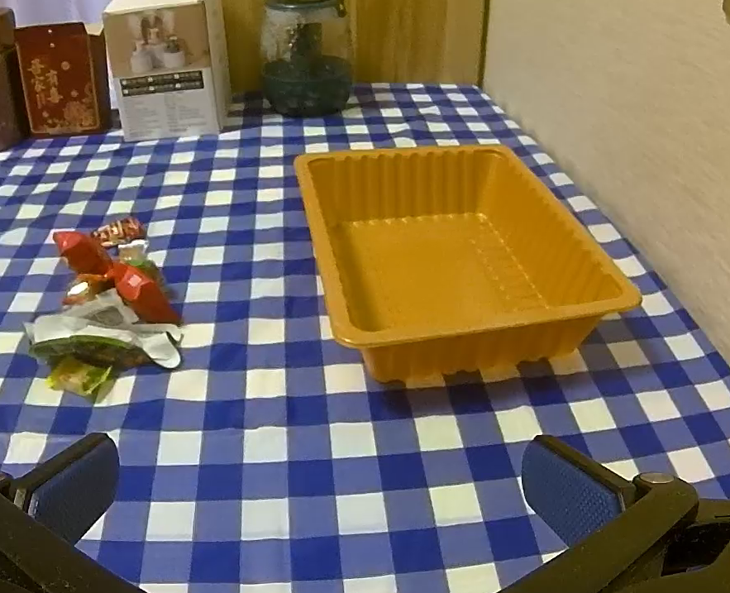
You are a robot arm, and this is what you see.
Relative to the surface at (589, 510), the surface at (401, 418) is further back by 300 mm.
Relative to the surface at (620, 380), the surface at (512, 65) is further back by 403 mm.
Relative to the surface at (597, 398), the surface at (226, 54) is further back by 420 mm.
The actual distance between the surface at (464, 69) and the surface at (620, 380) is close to 659 mm.
